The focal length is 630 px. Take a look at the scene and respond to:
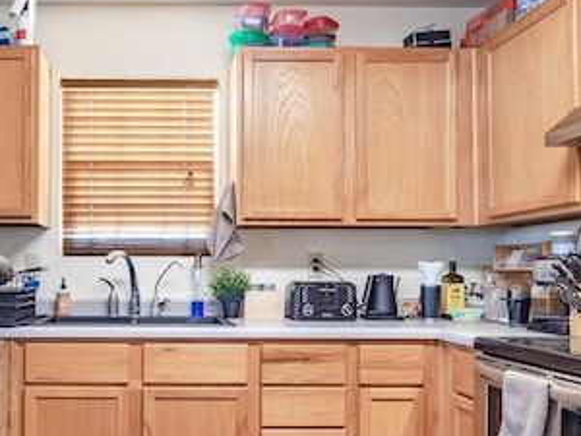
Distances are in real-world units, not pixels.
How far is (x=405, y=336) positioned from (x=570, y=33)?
1.23 meters

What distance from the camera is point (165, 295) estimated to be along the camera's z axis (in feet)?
10.2

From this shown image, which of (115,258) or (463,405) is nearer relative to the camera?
(463,405)

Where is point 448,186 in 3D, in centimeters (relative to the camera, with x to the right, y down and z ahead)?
(70, -13, 307)

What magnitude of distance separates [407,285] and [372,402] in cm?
89

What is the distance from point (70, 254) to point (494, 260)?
2091 mm

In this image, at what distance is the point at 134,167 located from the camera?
320cm

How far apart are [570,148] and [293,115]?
112cm

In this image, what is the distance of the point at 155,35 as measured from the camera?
10.6ft

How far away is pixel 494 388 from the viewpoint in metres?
2.06

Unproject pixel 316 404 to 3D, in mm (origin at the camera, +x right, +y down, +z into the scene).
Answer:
(99, 752, 2528)

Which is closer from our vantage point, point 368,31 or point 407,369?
point 407,369

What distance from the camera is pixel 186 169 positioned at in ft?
10.7

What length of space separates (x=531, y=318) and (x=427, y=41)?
136 cm

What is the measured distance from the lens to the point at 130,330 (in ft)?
7.97

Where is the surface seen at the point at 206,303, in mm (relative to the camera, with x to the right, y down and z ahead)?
(-425, 428, 3094)

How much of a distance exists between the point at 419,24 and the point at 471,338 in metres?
1.81

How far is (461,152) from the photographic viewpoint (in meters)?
3.09

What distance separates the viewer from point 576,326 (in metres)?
2.31

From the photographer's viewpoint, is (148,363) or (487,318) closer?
(148,363)

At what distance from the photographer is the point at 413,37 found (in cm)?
319
